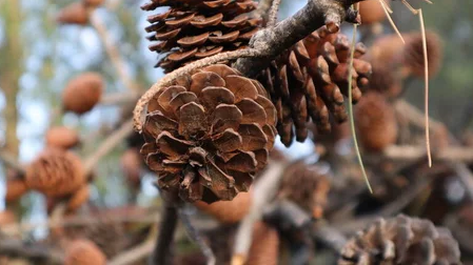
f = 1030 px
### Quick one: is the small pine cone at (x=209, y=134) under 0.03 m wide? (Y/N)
N

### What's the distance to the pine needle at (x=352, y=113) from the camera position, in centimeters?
around 42.7 cm

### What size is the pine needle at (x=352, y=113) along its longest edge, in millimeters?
around 66 mm

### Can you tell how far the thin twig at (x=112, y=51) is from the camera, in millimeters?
around 947 mm

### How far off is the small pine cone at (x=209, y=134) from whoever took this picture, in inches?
around 16.5 in

